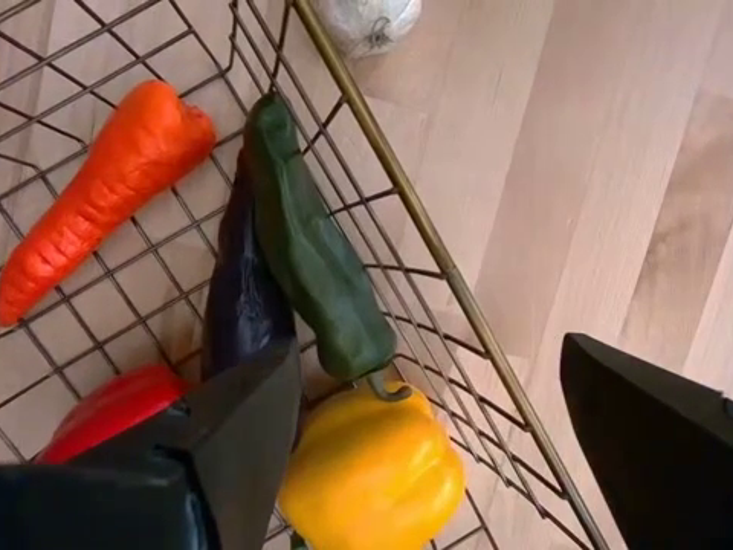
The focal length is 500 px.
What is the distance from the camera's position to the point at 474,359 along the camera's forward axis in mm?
281

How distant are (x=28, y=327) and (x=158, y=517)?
0.258 meters

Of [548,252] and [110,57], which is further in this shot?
[548,252]

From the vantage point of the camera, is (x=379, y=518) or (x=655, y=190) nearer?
(x=379, y=518)

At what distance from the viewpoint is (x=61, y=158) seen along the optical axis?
24.9 centimetres

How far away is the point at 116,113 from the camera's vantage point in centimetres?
21.8

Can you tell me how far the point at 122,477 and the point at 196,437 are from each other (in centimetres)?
1.7

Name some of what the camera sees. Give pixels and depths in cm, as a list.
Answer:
- dark green pepper [310,251]: 20.1 cm

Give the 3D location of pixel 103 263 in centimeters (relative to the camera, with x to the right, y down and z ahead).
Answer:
(-13.5, -0.6, 25.8)

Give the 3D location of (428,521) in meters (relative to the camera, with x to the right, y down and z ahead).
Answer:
(0.027, 0.105, 0.209)

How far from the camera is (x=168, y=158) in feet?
0.714

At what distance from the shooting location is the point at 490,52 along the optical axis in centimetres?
25.7

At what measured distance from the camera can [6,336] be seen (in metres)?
0.260

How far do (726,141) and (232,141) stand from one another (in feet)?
0.905

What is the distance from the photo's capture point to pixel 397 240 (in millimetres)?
268

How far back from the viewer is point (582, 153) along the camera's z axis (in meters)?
0.270

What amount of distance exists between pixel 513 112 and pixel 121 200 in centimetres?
20.0

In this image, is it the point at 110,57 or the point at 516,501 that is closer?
the point at 110,57
